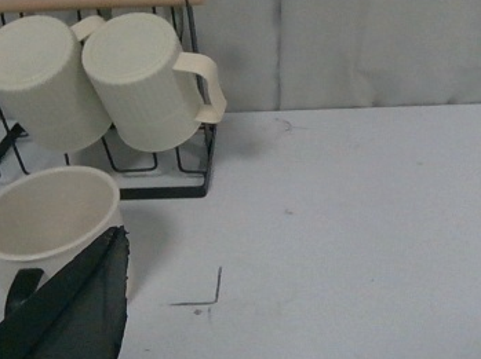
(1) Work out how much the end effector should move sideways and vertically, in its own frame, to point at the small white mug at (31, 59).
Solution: left: 7.9 inches / down: 4.2 inches
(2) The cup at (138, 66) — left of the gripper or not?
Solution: yes
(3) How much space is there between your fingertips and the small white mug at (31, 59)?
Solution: 14.7 inches
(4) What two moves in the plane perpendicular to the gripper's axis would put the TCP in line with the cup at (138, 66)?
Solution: left: 4.6 inches / down: 4.3 inches
